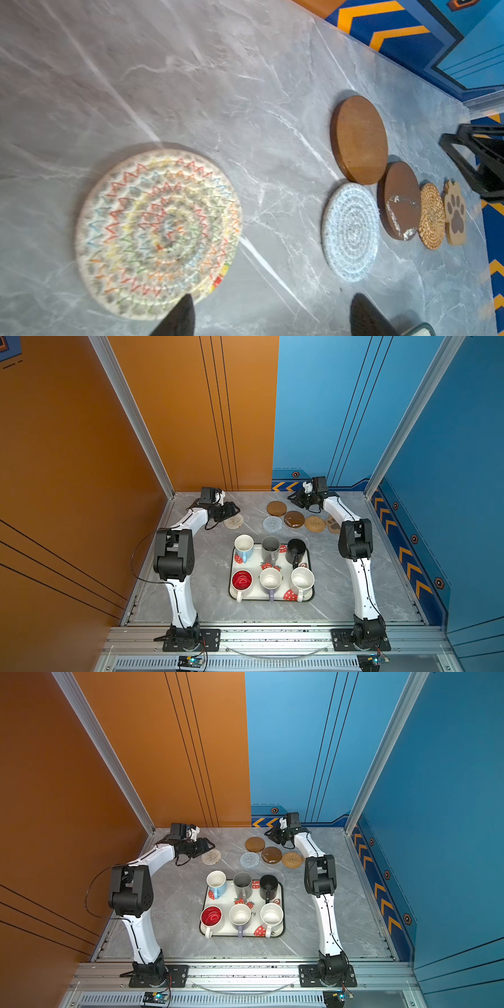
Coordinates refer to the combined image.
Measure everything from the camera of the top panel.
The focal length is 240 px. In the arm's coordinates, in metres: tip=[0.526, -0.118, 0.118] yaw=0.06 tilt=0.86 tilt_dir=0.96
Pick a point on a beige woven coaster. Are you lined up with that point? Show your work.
Beige woven coaster: at (159, 233)
Where the gripper would land if lowered vertically: (193, 269)
Offset right in the image ~ -0.025 m
Offset up in the image ~ 0.025 m
Image right, in the arm's axes = (cos(yaw), sin(yaw)) = (cos(0.06), sin(0.06)) = (0.998, 0.060)
Image up, in the arm's axes = (-sin(yaw), cos(yaw)) = (-0.060, 0.998)
Move = offset right * image right + offset up * image up = -0.025 * (0.998, 0.060) + 0.025 * (-0.060, 0.998) = (-0.026, 0.023) m
Target = tip + move = (0.526, -0.118) + (-0.026, 0.023) = (0.500, -0.095) m
Distance to move = sqrt((-0.026)**2 + 0.023**2) = 0.035 m
Lined up (within 0.02 m)? 0.035 >= 0.02, so no
